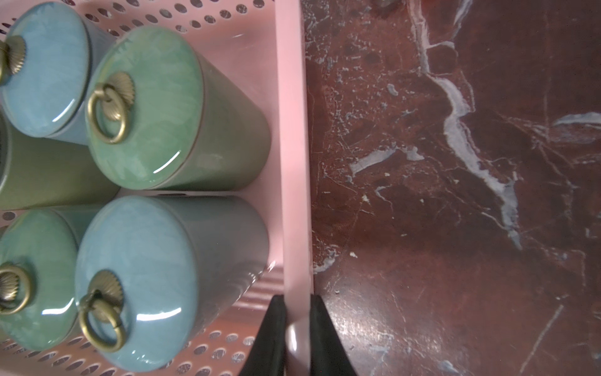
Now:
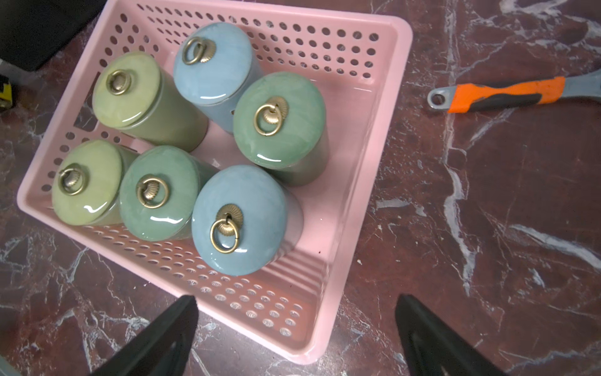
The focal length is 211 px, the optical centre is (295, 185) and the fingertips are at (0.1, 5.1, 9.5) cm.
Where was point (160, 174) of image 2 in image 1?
[12, 258]
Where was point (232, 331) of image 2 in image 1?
out of view
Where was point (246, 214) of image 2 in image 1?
[125, 279]
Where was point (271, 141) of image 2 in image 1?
[131, 148]
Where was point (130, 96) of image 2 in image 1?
out of view
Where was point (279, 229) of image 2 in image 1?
[185, 282]
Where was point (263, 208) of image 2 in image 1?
[149, 260]
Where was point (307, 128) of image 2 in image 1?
[172, 103]
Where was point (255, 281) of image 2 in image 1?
[229, 329]
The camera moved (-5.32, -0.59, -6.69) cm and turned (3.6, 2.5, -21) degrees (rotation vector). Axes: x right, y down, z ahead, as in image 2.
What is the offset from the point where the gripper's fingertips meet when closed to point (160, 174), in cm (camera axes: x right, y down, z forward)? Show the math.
Match in image 1: (12, 258)
Lens distortion: small
Corrected for the turn = (12, 258) rotated by (-3.6, -2.5, 21) degrees = (-29, 161)
Parallax in x = -29 - 160 = -189 px
Pixels from centre = -29 - 295 = -324 px
Depth = (focal length * move right - pixels from centre * move ahead) / parallax = (211 * (-5.32) - (-324) * (-6.69)) / (-189) = (-1122.52 - 2167.56) / (-189) = -3290.08 / (-189) = 17.4 cm
Right of the camera = (x - centre x) * depth / focal length = (160 - 295) * 17.4 / 211 = -11.1 cm
Down from the camera = (y - centre y) * depth / focal length = (174 - 185) * 17.4 / 211 = -0.9 cm
Offset = (right, down, depth) - fingertips = (-11.1, -0.9, 17.4) - (0.1, 5.1, 9.5) = (-11.2, -6.0, 7.9) cm
Would the fingertips close on that exact spot? no
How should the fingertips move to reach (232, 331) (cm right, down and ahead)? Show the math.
Match in image 1: out of view, so can't triangulate
Depth by eye ~ 23.7 cm
Right of the camera ~ -7.1 cm
Down from the camera ~ 15.3 cm
Offset = (right, down, depth) - fingertips = (-7.1, 15.3, 23.7) - (0.1, 5.1, 9.5) = (-7.2, 10.2, 14.2) cm
Would the fingertips close on that exact spot? no
